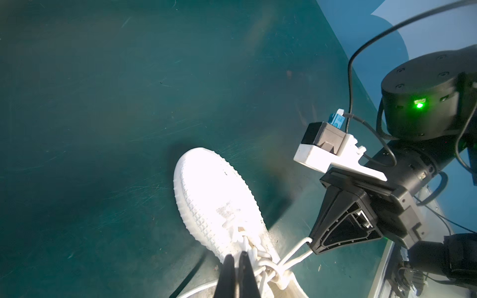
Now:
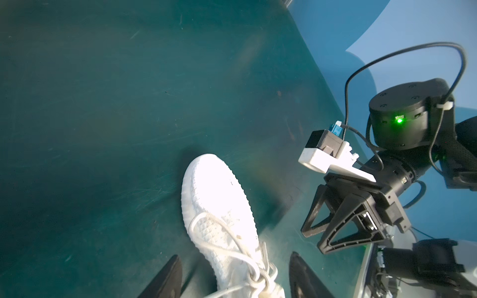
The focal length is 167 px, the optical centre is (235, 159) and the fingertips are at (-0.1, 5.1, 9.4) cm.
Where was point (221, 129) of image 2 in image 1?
[222, 119]
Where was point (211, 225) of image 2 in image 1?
[206, 220]
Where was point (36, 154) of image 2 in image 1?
[35, 157]
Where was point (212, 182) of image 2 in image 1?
[204, 177]
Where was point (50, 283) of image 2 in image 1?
[55, 279]
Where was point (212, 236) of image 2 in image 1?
[210, 230]
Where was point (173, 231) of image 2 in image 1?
[171, 227]
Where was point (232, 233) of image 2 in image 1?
[232, 226]
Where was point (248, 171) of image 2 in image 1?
[252, 162]
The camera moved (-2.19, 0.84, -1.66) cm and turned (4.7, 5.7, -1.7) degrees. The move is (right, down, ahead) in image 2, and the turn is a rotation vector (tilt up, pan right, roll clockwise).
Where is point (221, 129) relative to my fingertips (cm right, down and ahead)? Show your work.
In image 1: (222, 119)
Lens distortion: small
With the camera's turn undone = (222, 119) rotated by (-4.7, -5.7, 1.7) degrees = (206, 132)
Shift in x = 206 - 221 = -15 px
Pixels from centre = 206 - 235 = -29 px
Depth = (focal length · move right - pixels from centre · move ahead) / shift = (167 · (-2.19) - (-29) · (-1.66)) / (-15) = (-365.73 - 48.14) / (-15) = -413.87 / (-15) = 27.6 cm
Right of the camera ≈ -2.2 cm
Down from the camera ≈ -4.6 cm
From the fingertips = (right, down, depth) - fingertips = (-2.2, -4.6, 27.6) - (-0.1, 5.1, 9.4) = (-2.1, -9.7, 18.2) cm
Between the fingers? no
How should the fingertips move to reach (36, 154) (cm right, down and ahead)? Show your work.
In image 1: (35, 157)
Lens distortion: small
With the camera's turn undone = (35, 157) rotated by (-4.7, -5.7, 1.7) degrees = (-11, 164)
Shift in x = -11 - 36 = -47 px
Pixels from centre = -11 - 235 = -246 px
Depth = (focal length · move right - pixels from centre · move ahead) / shift = (167 · (-2.19) - (-246) · (-1.66)) / (-47) = (-365.73 - 408.36) / (-47) = -774.09 / (-47) = 16.5 cm
Right of the camera = (x - centre x) · depth / focal length = (36 - 235) · 16.5 / 167 = -19.7 cm
Down from the camera = (y - centre y) · depth / focal length = (154 - 159) · 16.5 / 167 = -0.5 cm
From the fingertips = (right, down, depth) - fingertips = (-19.7, -0.5, 16.5) - (-0.1, 5.1, 9.4) = (-19.6, -5.6, 7.1) cm
Between the fingers? no
